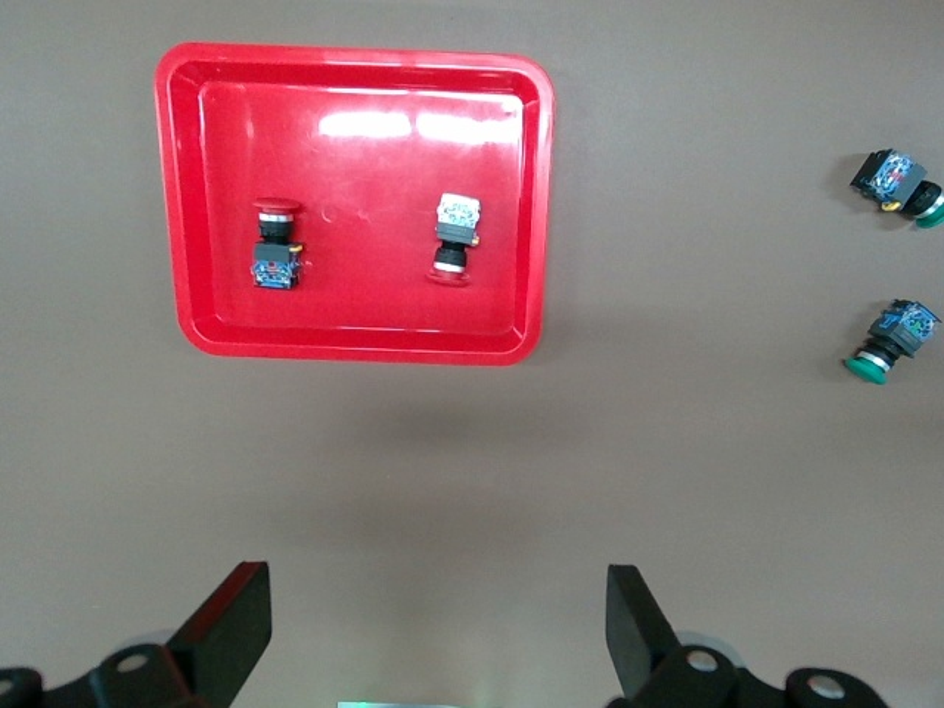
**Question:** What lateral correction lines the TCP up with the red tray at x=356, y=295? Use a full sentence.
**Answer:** The horizontal offset in the image from the tool tip to the red tray at x=356, y=295 is 10.5 cm left.

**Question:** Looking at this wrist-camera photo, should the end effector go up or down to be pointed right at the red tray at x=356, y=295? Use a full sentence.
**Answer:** For the fingers to point right at the red tray at x=356, y=295, the wrist-cam view says move up.

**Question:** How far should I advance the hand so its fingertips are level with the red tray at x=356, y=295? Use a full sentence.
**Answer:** Looking down the gripper's axis, the fingertips are behind the red tray at x=356, y=295 by 38.9 cm.

